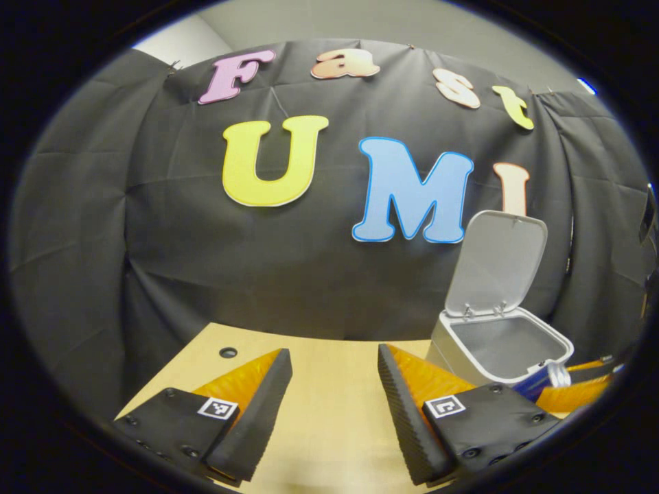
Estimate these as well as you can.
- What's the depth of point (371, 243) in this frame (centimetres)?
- around 60.1 cm
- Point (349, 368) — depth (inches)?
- around 21.4 in
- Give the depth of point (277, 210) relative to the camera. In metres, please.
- around 0.597 m
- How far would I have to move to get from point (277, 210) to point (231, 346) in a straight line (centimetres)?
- around 51.3 cm
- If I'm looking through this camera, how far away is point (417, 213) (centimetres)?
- around 57.6 cm
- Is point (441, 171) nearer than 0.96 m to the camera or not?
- yes
